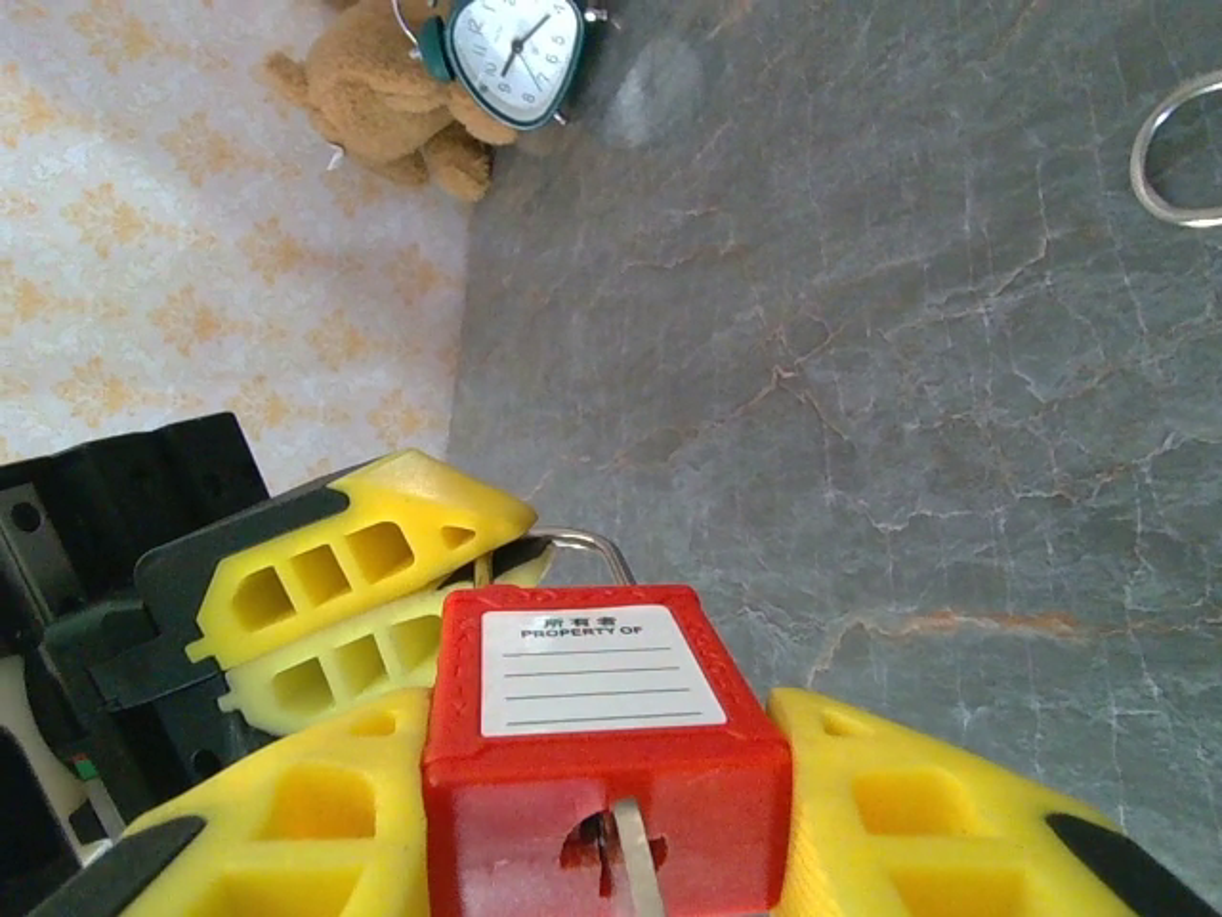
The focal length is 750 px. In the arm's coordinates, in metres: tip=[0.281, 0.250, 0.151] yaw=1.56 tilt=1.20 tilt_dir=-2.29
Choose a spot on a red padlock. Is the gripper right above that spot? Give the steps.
Red padlock: at (602, 717)
Going straight down, the gripper lands at: (1197, 680)
Gap right in the image ≈ 0.014 m, after correcting for the viewing angle (in raw pixels, the point is left of the landing spot)
Gap up in the image ≈ 0.004 m
Image right, in the arm's axes = (cos(yaw), sin(yaw)) = (cos(1.56), sin(1.56)) = (0.011, 1.000)
Image up, in the arm's axes = (-sin(yaw), cos(yaw)) = (-1.000, 0.011)
Move = gap right × image right + gap up × image up = 0.014 × (0.011, 1.000) + 0.004 × (-1.000, 0.011) = (-0.004, 0.014) m
New position = tip + move = (0.281, 0.250) + (-0.004, 0.014) = (0.277, 0.264) m
Distance to move = √((-0.004)² + 0.014²) = 0.015 m
Lined up (within 0.02 m)? 0.015 < 0.02, so yes
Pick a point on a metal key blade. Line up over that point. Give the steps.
Metal key blade: at (634, 870)
Going straight down, the gripper lands at: (1197, 680)
Gap right in the image ≈ 0.024 m, after correcting for the viewing angle (in raw pixels, the point is left of the landing spot)
Gap up in the image ≈ -0.008 m
Image right, in the arm's axes = (cos(yaw), sin(yaw)) = (cos(1.56), sin(1.56)) = (0.011, 1.000)
Image up, in the arm's axes = (-sin(yaw), cos(yaw)) = (-1.000, 0.011)
Move = gap right × image right + gap up × image up = 0.024 × (0.011, 1.000) + (-0.008) × (-1.000, 0.011) = (0.008, 0.024) m
New position = tip + move = (0.281, 0.250) + (0.008, 0.024) = (0.289, 0.274) m
Distance to move = √(0.008² + 0.024²) = 0.025 m
Lined up to begin with (within 0.02 m)? 0.025 ≥ 0.02, so no
